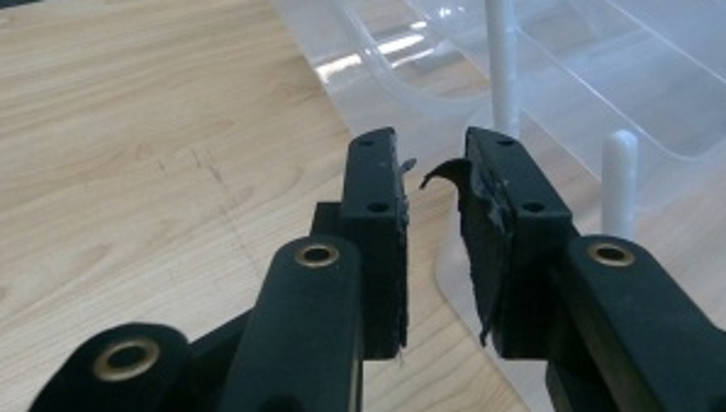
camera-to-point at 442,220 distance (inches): 12.5
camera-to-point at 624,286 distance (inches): 2.6
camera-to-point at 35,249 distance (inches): 11.4
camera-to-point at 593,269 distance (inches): 2.8
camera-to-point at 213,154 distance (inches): 13.2
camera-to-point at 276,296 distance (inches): 2.7
